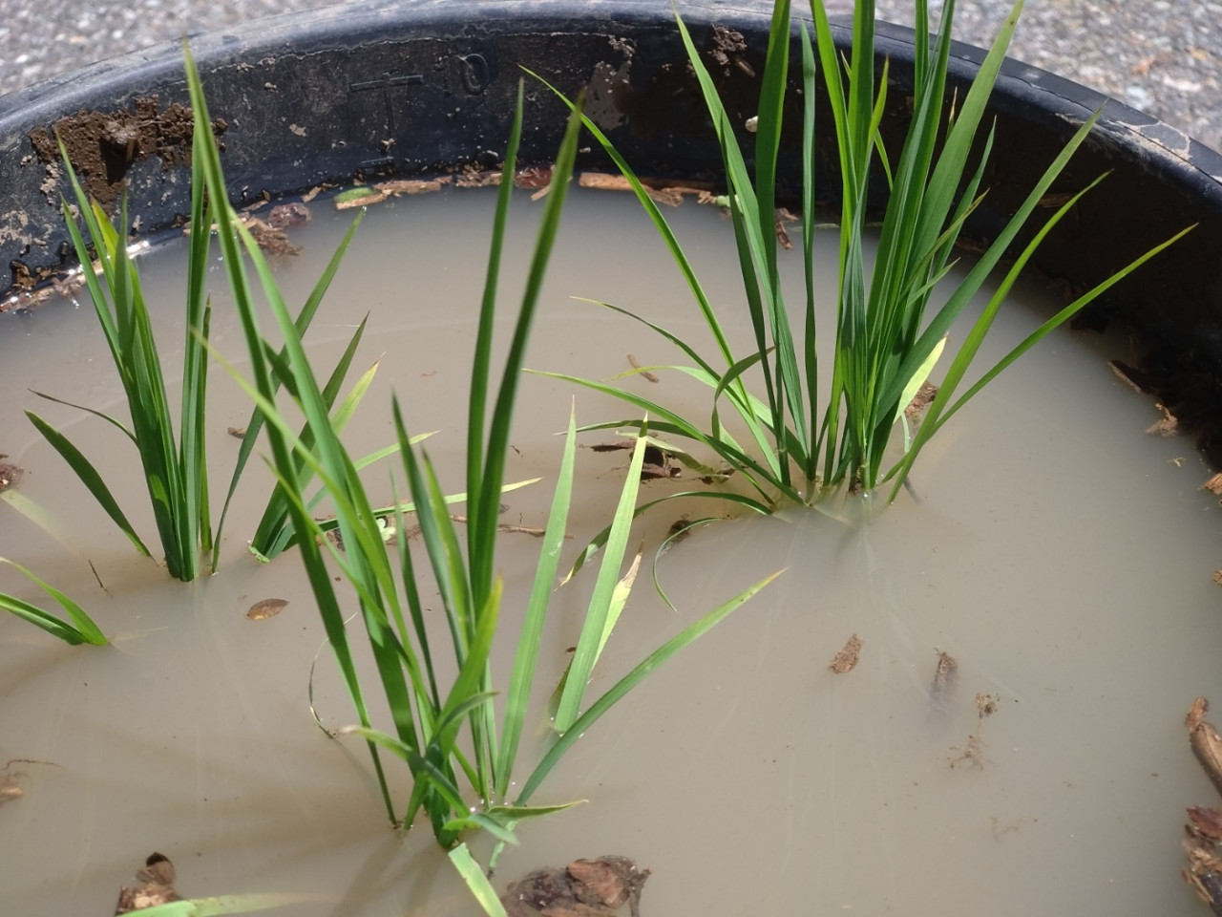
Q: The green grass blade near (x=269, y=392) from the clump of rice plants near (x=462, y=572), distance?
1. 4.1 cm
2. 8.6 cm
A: 2. 8.6 cm
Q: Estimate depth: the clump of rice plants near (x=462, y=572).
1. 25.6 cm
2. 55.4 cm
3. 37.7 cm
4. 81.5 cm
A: 2. 55.4 cm
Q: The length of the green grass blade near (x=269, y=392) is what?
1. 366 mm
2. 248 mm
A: 2. 248 mm
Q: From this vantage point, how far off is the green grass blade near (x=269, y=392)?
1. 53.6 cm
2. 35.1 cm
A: 1. 53.6 cm
